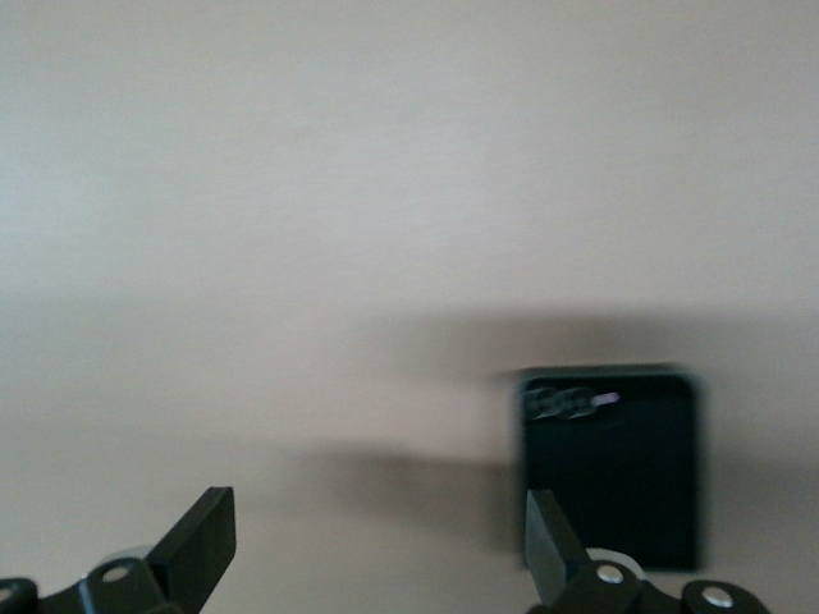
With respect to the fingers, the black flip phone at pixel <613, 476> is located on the right.
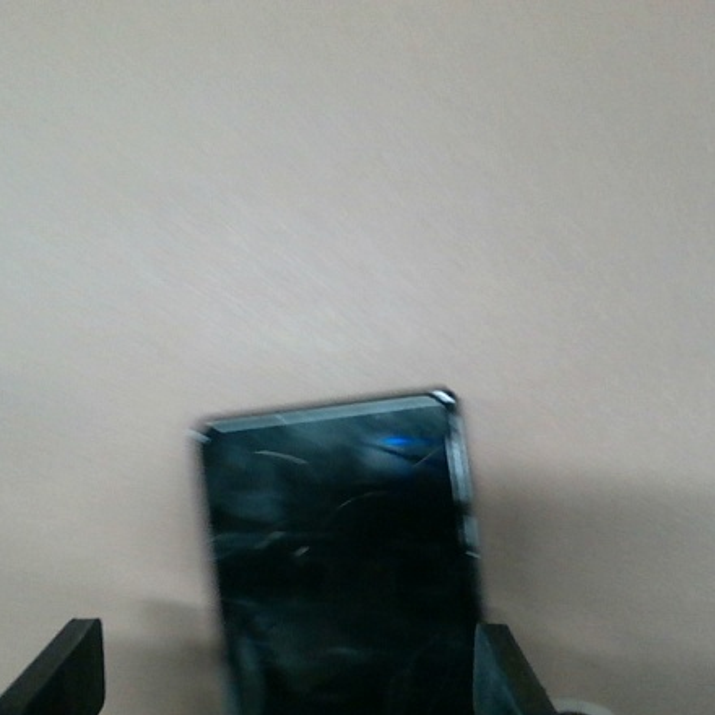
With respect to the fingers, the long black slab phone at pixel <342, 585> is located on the right.
